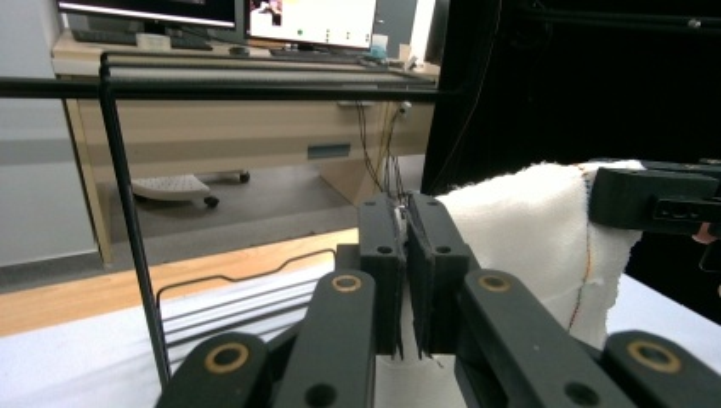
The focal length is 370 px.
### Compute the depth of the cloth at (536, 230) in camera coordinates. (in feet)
0.5 ft

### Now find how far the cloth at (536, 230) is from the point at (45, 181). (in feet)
4.7 ft

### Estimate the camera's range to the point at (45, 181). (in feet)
3.7 ft

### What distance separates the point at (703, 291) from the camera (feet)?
3.6 ft

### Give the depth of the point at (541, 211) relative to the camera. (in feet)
0.5 ft

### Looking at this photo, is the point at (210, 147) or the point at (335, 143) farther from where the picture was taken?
The point at (335, 143)

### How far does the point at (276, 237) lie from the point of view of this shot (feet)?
5.4 ft

